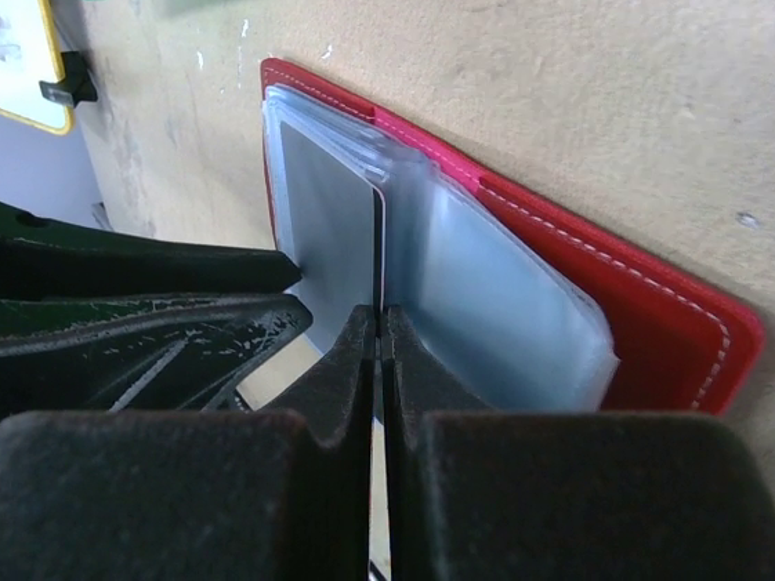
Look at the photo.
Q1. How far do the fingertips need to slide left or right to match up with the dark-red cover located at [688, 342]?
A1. Estimate: 5.3 centimetres right.

